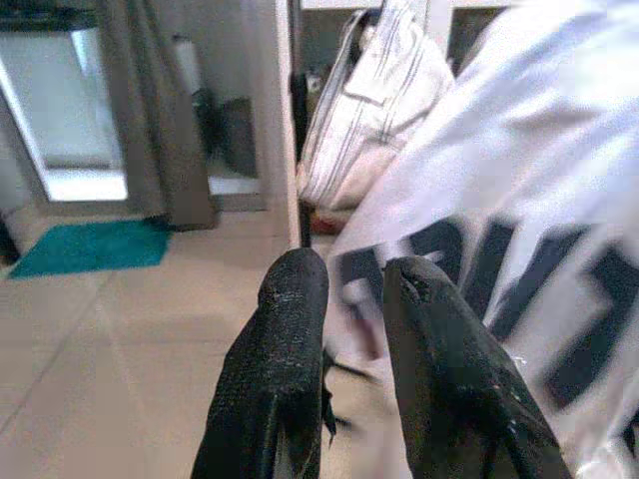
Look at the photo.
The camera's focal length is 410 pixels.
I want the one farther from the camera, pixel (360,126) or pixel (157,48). pixel (157,48)
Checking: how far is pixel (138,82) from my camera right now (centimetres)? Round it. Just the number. 108
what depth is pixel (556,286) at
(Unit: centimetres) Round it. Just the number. 26
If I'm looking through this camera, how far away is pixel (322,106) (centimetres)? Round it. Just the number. 49
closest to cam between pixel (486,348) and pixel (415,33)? pixel (486,348)
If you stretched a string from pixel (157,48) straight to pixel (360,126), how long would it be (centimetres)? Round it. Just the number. 84
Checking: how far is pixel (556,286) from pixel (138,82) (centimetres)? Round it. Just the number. 114
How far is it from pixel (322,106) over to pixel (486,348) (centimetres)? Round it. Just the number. 46
